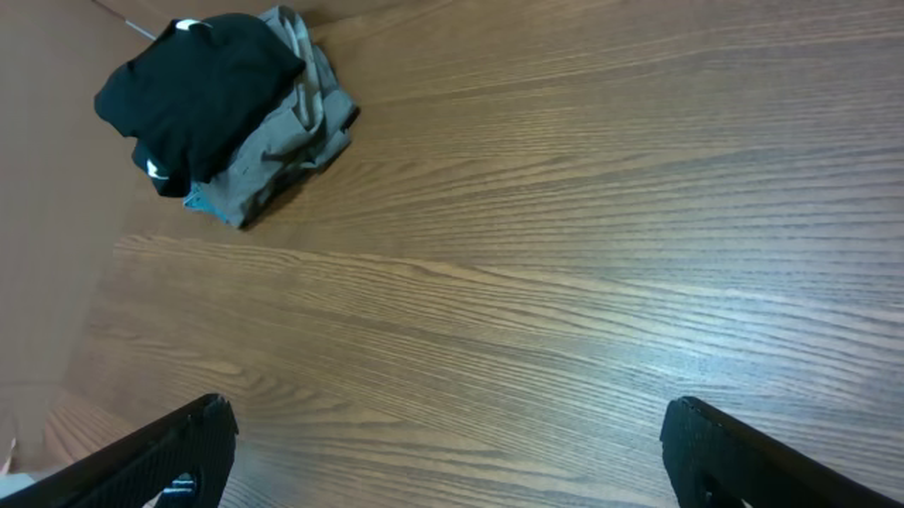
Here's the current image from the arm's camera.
If the picture stays fixed, which way must the frame move to put the black fabric at (187, 99) in the centre, left or right? Left.
Where would the black fabric at (187, 99) land, bottom or top, once the image is given a quarter-turn clockwise? Top.
